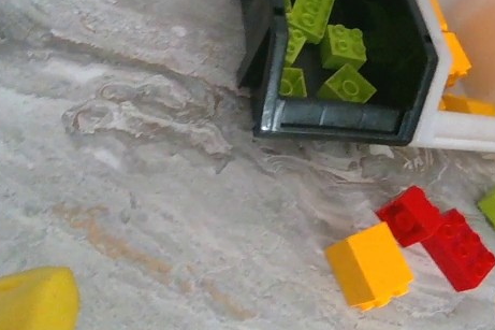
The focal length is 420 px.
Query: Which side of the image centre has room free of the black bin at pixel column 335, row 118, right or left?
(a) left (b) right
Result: (a)
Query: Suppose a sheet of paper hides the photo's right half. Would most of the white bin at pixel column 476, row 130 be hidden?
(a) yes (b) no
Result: (a)
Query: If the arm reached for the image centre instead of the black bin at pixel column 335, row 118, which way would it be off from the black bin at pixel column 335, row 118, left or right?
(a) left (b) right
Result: (a)
